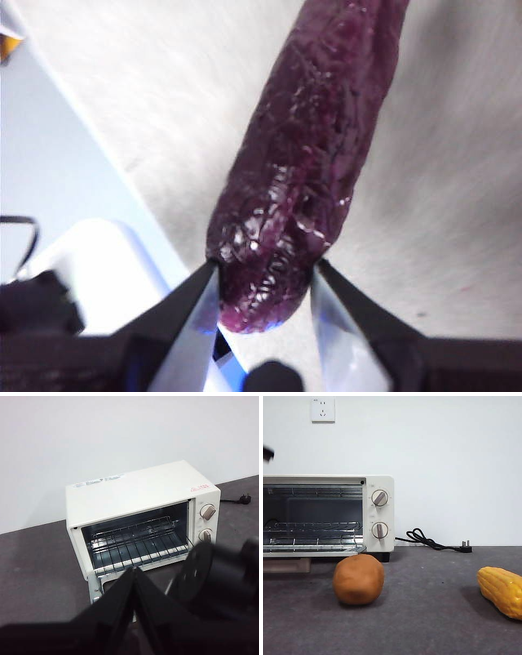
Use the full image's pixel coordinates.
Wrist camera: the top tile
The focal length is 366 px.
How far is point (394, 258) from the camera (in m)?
0.23
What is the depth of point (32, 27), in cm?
30.6
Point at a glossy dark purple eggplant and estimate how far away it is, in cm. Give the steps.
Position in the image: (310, 162)
Edge pixels: (245, 134), (355, 180)
Apparent span = sqrt((355 - 245)^2 + (180 - 134)^2) = 119 px
Real span ≈ 4.0 cm
Distance = focal length * real span / apparent span = 366 * 4.0 / 119 = 12.3 cm
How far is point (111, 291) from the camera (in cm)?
28.0
